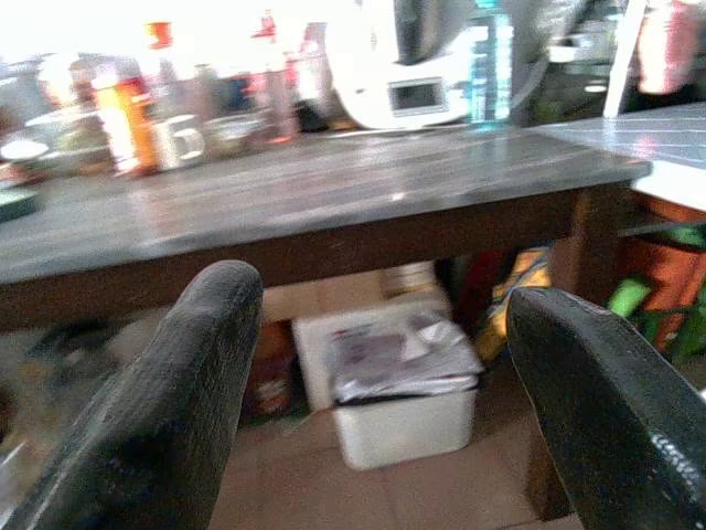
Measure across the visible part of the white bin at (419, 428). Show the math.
Physical size ~ 30.6 cm
Edges: (339, 440), (471, 422)
Apparent size = sqrt((471 - 339)**2 + (440 - 422)**2) = 133 px
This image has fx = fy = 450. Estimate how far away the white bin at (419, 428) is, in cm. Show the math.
Depth = focal length * physical size / apparent size = 450 * 30.6 / 133 = 103.5 cm
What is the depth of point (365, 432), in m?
0.992
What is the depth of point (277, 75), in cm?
94.0
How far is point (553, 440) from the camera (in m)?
0.083
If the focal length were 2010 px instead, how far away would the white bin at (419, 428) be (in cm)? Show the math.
Depth = focal length * physical size / apparent size = 2010 * 30.6 / 133 = 462.5 cm
